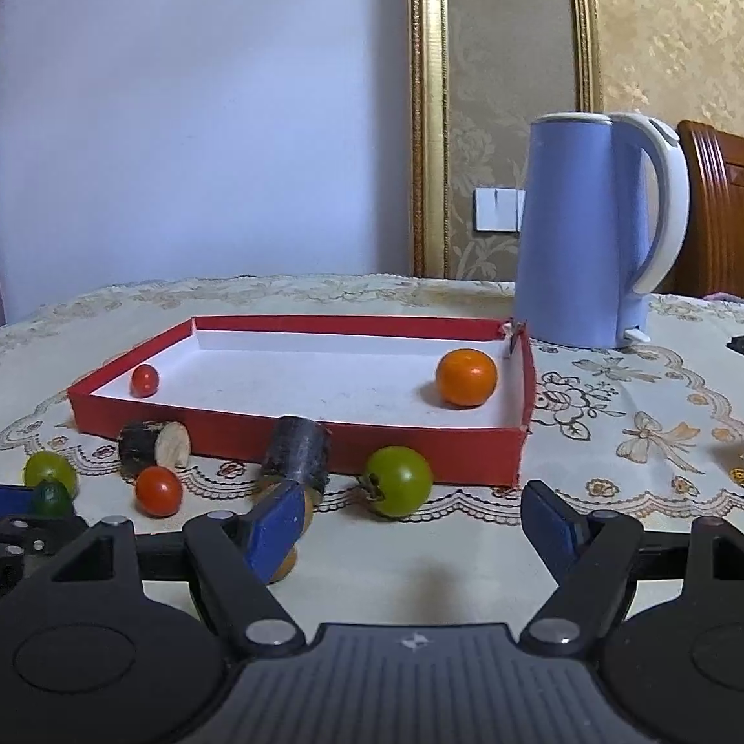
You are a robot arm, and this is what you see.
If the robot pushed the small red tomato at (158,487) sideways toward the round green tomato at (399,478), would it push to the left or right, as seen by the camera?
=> right
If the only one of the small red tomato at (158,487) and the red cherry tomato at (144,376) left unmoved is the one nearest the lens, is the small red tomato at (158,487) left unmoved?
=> yes
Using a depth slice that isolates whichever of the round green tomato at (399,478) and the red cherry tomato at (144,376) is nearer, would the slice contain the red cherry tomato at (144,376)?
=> no
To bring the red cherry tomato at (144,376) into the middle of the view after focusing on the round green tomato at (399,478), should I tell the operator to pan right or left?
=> left
